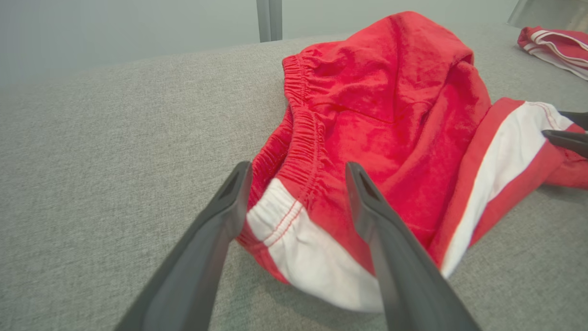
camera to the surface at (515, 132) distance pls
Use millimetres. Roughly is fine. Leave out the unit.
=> 158
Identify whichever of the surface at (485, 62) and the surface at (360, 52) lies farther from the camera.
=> surface at (485, 62)
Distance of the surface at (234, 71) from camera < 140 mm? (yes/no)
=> no
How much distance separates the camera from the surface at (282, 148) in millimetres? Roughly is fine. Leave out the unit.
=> 155
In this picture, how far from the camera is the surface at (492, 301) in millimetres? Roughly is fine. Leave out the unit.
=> 123
